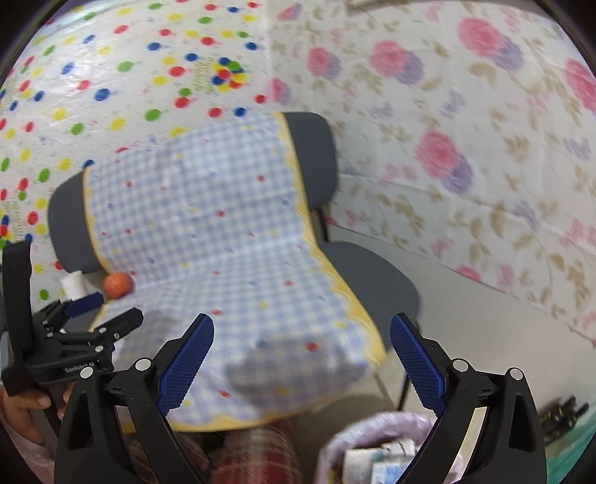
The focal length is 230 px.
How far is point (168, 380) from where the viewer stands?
6.2 centimetres

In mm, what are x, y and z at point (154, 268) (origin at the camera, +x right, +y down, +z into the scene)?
(-377, 37, 507)

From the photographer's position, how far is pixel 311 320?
13.61 inches

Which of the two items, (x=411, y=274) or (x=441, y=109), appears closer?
(x=441, y=109)

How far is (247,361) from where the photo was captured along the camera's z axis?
0.924 ft

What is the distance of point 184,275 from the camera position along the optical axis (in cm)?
53.1

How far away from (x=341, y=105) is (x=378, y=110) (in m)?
0.131

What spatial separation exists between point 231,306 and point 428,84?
0.626 metres

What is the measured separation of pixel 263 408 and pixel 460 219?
54.5 cm

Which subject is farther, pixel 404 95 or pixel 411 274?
pixel 411 274

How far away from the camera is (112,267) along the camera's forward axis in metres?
0.464

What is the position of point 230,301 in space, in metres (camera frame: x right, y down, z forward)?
(-0.129, 0.087, 0.403)

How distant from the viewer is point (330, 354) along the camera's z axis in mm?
289

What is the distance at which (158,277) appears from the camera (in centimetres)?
51.8

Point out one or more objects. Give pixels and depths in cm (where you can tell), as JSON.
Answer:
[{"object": "cup", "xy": [73, 285]}, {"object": "grey chair", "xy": [369, 276], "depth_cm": 42.1}, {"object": "red plaid fabric", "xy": [257, 454]}, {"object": "pink-lined trash bin", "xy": [358, 436], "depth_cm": 32.0}]

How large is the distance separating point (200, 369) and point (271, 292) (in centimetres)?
19.9

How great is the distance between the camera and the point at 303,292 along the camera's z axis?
0.413m

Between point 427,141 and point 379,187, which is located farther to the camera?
point 379,187
